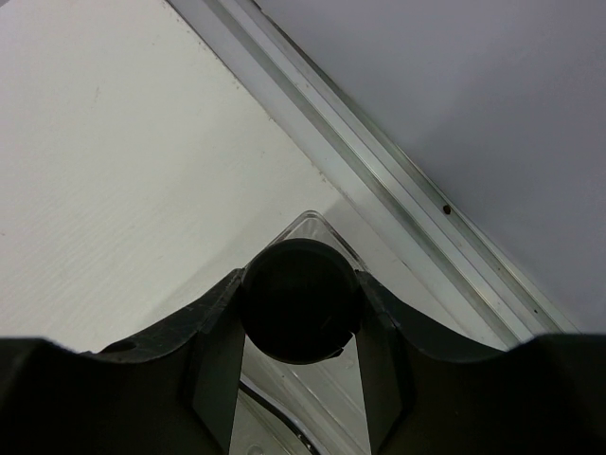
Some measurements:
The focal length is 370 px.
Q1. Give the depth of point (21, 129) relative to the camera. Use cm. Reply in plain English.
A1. Depth: 25.1 cm.

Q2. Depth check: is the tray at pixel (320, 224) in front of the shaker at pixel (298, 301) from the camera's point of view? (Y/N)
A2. N

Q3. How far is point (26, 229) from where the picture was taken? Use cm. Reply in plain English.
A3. 24.2 cm, roughly.

